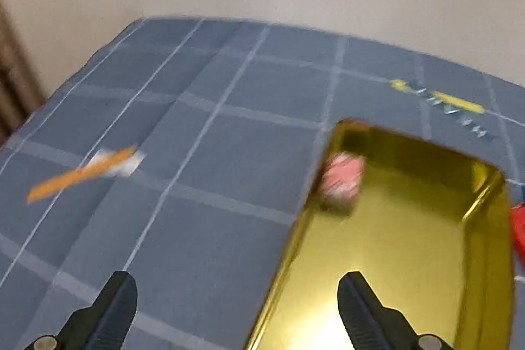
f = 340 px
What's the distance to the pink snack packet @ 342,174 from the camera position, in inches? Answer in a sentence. The distance from the camera to the pink snack packet @ 342,174 is 10.9in.
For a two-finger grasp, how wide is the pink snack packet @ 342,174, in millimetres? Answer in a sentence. Side to side, the width of the pink snack packet @ 342,174 is about 36mm.
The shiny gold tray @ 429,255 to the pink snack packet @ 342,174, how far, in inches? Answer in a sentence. Going straight from the shiny gold tray @ 429,255 to the pink snack packet @ 342,174 covers 4.1in.
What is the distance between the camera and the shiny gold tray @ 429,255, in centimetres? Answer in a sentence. From where the picture was taken, the shiny gold tray @ 429,255 is about 24.8cm away.
